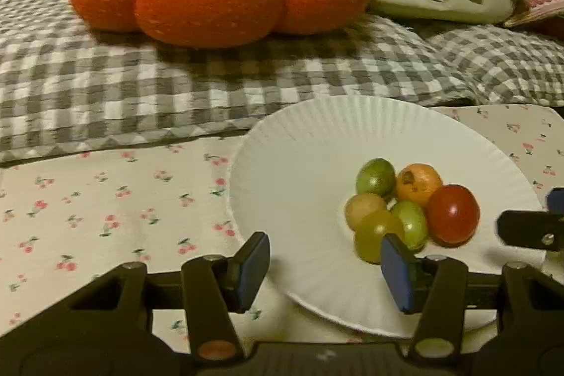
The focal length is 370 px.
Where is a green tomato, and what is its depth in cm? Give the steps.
Position in the image: (408, 211)
Edges: (402, 200), (423, 246)
Size in the image = sqrt((423 - 402)^2 + (246 - 200)^2) = 51 px
Physical size ≈ 3.2 cm
Depth = focal length * physical size / size in the image = 370 * 3.2 / 51 = 23.2 cm
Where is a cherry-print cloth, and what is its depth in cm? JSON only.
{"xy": [20, 236], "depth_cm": 18.9}
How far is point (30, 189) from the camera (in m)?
0.221
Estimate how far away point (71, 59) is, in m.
0.267
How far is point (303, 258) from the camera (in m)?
0.195
